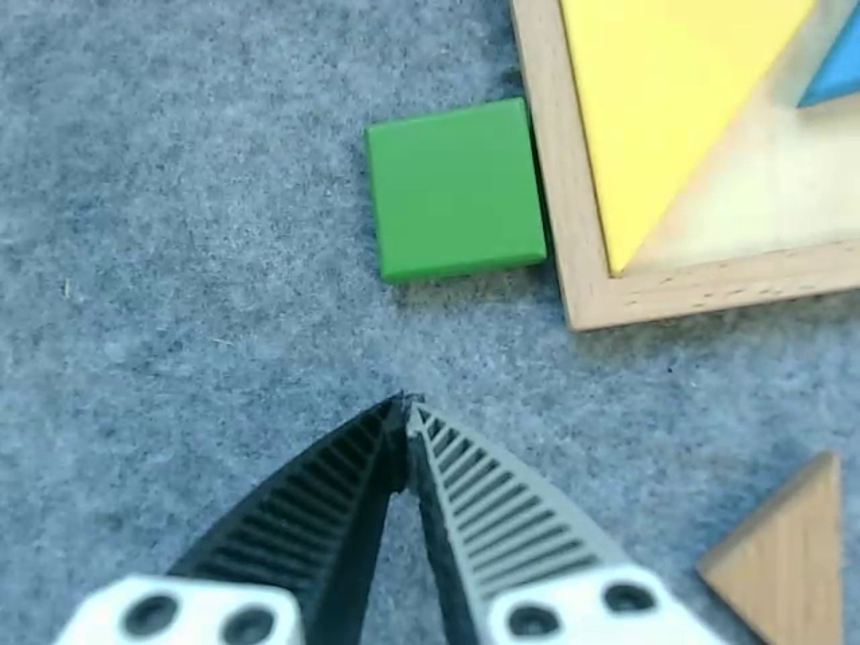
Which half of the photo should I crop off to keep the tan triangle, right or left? left
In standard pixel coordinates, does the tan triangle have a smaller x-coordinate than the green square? no
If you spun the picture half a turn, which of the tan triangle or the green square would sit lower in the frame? the green square
